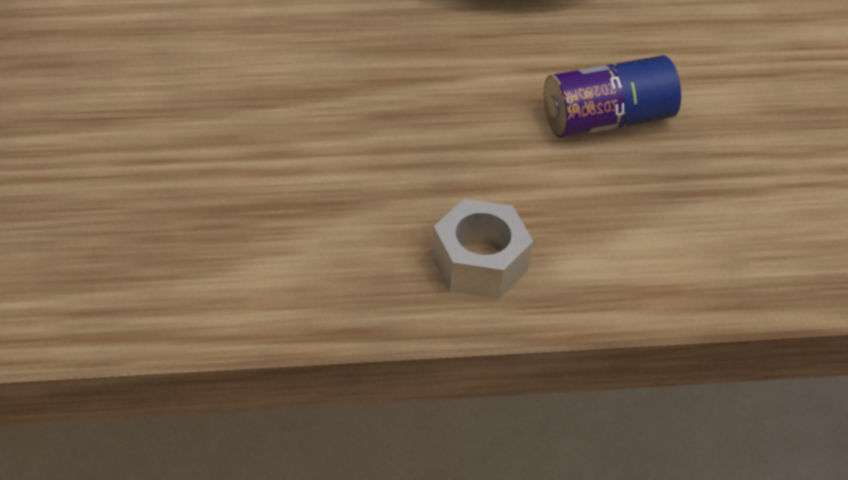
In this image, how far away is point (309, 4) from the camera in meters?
0.681

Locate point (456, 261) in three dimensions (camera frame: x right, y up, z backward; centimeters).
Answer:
(1.2, -0.8, -56.6)

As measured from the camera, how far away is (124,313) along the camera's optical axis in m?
0.562

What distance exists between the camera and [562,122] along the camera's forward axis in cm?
62.4

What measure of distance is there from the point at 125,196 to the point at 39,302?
0.059 meters

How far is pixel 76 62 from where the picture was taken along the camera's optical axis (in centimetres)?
64.7

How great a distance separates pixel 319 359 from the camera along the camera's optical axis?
55.5cm

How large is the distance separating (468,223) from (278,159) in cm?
8.5

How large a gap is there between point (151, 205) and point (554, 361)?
0.165 metres

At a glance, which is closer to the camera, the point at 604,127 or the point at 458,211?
the point at 458,211

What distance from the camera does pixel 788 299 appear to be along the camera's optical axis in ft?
1.923

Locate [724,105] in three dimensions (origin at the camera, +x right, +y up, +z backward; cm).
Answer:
(12.6, 5.6, -65.5)

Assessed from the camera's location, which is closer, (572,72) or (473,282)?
(473,282)

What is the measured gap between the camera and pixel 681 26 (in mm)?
687

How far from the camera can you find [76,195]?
1.963 feet

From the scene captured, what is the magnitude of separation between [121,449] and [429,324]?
732 millimetres
